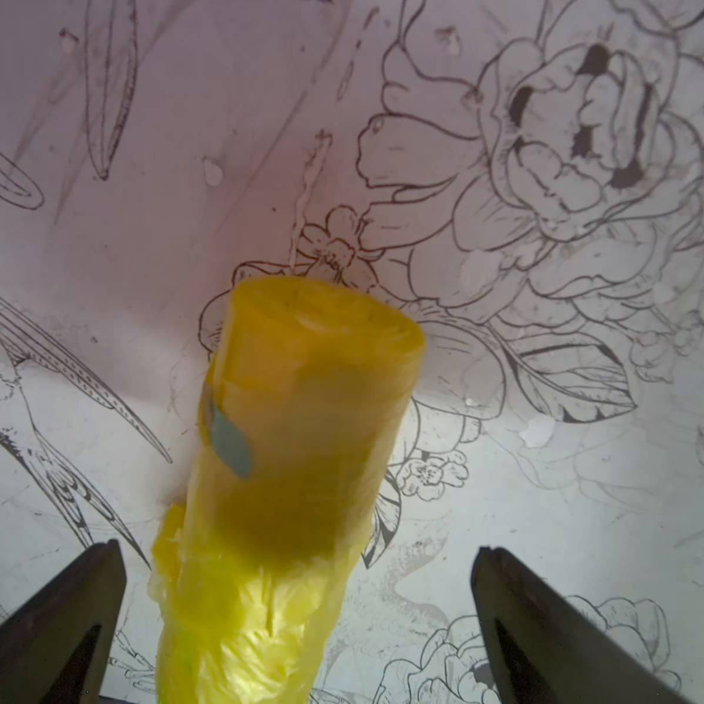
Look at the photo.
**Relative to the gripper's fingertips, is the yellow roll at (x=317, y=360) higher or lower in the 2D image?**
higher

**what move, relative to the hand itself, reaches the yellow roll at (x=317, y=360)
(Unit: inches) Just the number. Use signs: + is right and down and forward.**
[0.1, -2.0, 0.2]

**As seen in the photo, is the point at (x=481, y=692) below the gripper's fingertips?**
yes

